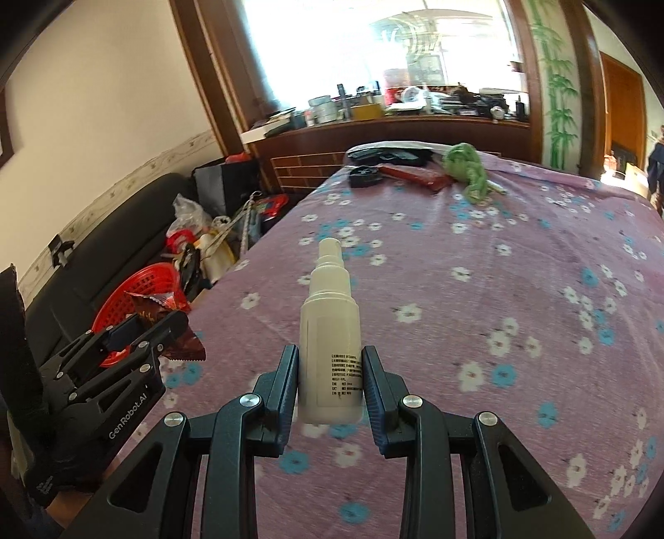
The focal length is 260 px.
Between the wrapper and the image centre, which has the larger pixel x-coordinate, the object or the centre?
Answer:
The centre
Which direction should the white spray bottle at [330, 344] be nudged, right or left, to bring it sideways toward the wrapper in the picture?
Answer:
Left
For the wrapper and the white spray bottle at [330, 344] to be equally far from the camera by moving only the white spray bottle at [330, 344], should the white spray bottle at [330, 344] go away from the camera or toward the camera?
Answer:
Away from the camera
To move the basket at [137, 286] to the centre of the picture, should it be slid right or left?
Answer:
Right
Measuring x from the photo's centre, increasing to the left, is the basket at [137, 286]'s horizontal error negative or positive?
Answer:
Positive
